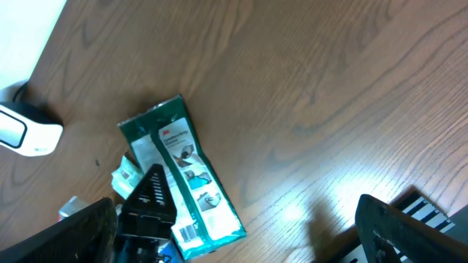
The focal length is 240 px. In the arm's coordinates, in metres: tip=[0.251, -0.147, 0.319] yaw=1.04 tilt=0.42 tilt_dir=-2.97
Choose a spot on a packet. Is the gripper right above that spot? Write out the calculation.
Packet: at (158, 131)
Going straight down, the gripper lands at: (285, 130)
Offset right in the picture ≈ -0.244 m
Offset up in the picture ≈ -0.011 m
Picture right, in the arm's axes = (cos(yaw), sin(yaw)) = (cos(1.04), sin(1.04)) = (0.506, 0.862)
Picture up, in the arm's axes = (-sin(yaw), cos(yaw)) = (-0.862, 0.506)
Move = offset right × picture right + offset up × picture up = -0.244 × (0.506, 0.862) + (-0.011) × (-0.862, 0.506) = (-0.114, -0.216) m
Goal = tip + move = (0.251, -0.147) + (-0.114, -0.216) = (0.137, -0.363) m
Distance to move = √((-0.114)² + (-0.216)²) = 0.244 m
Lined up (within 0.02 m)? 0.244 ≥ 0.02, so no
